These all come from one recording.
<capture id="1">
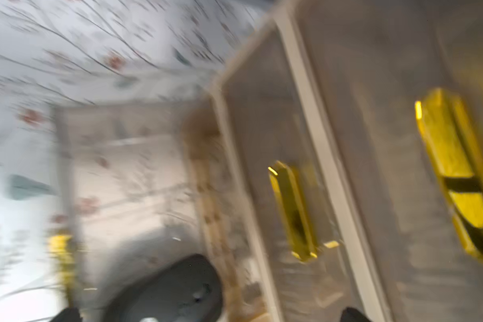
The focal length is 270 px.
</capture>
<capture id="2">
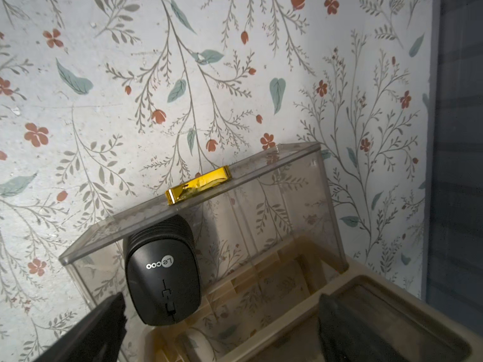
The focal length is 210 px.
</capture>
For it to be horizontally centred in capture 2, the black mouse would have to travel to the right.
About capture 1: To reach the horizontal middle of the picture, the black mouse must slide right.
